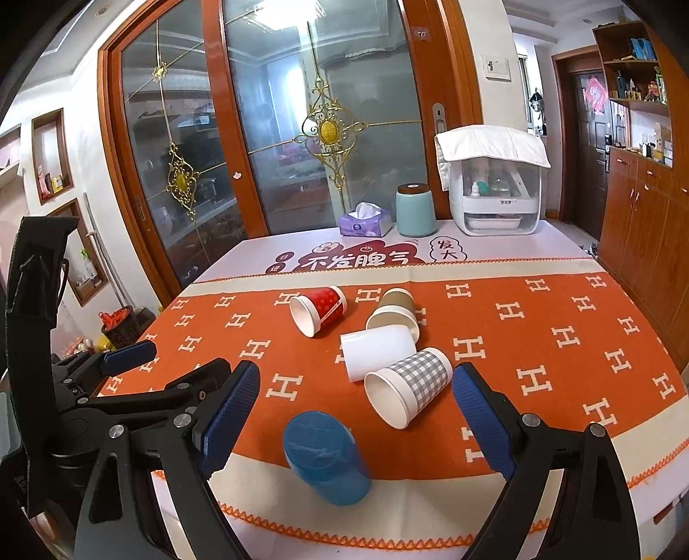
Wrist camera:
[request] For this image, determine the depth of the spot at pixel x=286, y=364.
[reply] Roughly 0.392 meters.
[request] Could you check if the red cup at pixel x=321, y=309 is closer to the camera than 0.3 meters?
[reply] No.
[request] What's the depth to the brown cup at pixel x=394, y=312?
[reply] Roughly 0.352 meters.
[request] For this image, determine the depth of the blue cup at pixel x=325, y=459.
[reply] Roughly 0.170 meters.
